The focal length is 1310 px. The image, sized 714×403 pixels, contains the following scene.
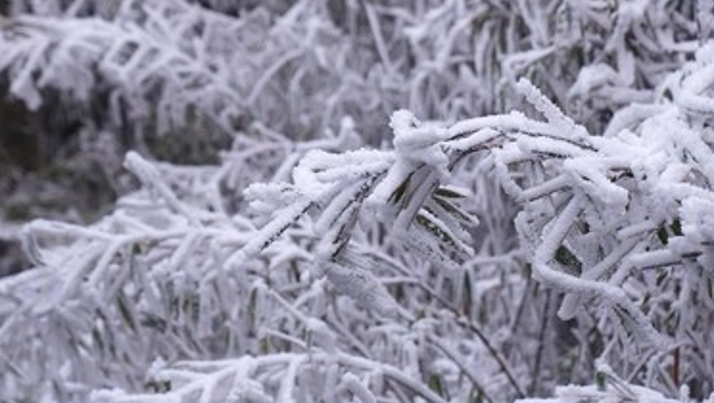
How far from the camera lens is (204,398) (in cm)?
222

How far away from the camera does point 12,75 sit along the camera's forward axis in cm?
419

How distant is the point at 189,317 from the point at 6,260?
3.60 m

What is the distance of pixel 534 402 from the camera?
1.88 meters

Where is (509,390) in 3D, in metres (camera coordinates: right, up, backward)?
(0.35, -0.44, -3.01)

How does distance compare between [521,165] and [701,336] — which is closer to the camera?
[521,165]

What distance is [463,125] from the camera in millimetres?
1594

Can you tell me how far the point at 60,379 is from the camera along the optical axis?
2691 millimetres

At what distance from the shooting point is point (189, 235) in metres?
2.58

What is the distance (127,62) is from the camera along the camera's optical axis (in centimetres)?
402

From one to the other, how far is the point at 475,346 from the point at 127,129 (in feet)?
11.2

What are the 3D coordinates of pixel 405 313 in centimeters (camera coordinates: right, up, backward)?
(10, -23, -268)

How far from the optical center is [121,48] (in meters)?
3.94

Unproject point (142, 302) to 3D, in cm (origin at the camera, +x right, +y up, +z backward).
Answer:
(-45, -21, -274)

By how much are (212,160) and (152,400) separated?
10.7 ft

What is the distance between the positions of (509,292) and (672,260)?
1703 mm

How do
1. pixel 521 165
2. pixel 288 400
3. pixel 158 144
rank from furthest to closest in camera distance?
pixel 158 144 > pixel 288 400 > pixel 521 165

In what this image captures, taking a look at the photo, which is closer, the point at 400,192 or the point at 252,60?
the point at 400,192

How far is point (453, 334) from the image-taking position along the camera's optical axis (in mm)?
3162

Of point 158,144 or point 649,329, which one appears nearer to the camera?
point 649,329

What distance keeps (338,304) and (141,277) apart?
0.48 m

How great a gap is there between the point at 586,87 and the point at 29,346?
135 centimetres

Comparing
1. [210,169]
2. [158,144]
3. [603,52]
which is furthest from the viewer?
[158,144]
